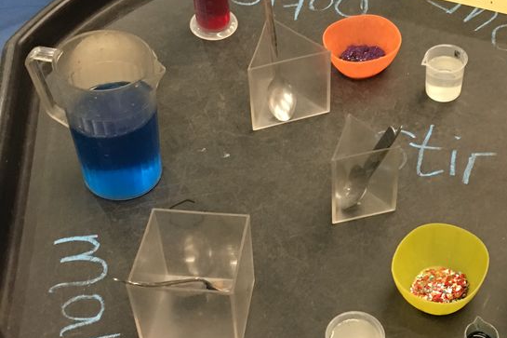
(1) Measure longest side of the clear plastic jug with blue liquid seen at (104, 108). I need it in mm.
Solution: 166 millimetres
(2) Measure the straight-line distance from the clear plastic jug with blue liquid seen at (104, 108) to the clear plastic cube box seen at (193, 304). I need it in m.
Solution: 0.23 metres
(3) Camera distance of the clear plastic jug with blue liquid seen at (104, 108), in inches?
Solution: 45 inches
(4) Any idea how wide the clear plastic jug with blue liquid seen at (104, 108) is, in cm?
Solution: 11 centimetres
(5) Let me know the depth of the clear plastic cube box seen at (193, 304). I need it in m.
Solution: 1.04 metres
